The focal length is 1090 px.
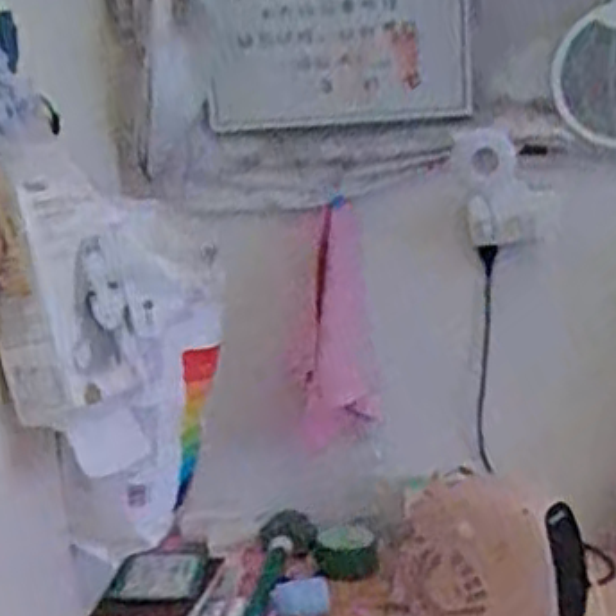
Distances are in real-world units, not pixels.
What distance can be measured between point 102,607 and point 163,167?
2.194 feet

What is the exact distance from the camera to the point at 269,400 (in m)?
1.777

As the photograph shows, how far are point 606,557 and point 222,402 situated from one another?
2.146 feet

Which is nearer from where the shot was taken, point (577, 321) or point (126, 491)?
point (126, 491)

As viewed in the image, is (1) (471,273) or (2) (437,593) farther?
(1) (471,273)

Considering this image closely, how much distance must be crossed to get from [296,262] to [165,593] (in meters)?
0.545

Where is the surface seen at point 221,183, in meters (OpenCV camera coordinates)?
(-0.130, -0.185, 1.630)

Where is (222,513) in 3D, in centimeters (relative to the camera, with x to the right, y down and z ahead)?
(-14.2, 34.2, 179.6)

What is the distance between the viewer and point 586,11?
155.9 centimetres

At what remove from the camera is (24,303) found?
1181 mm

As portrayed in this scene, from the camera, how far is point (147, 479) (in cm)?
134.4

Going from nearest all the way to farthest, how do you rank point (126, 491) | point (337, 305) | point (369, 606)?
1. point (126, 491)
2. point (369, 606)
3. point (337, 305)

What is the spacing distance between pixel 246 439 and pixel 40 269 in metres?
0.663

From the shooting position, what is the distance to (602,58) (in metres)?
1.568

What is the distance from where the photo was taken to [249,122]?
1.620 metres

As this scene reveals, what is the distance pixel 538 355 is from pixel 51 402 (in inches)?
33.59

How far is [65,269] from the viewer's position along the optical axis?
122.7 cm

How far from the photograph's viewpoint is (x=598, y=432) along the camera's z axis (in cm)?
169.9

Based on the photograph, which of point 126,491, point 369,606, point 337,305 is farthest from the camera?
point 337,305

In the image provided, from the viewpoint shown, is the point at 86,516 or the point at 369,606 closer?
the point at 86,516

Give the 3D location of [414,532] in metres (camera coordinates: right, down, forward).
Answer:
(0.152, 0.320, 1.536)

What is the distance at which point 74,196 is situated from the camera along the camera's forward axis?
4.094ft

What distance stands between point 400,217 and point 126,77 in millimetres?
493
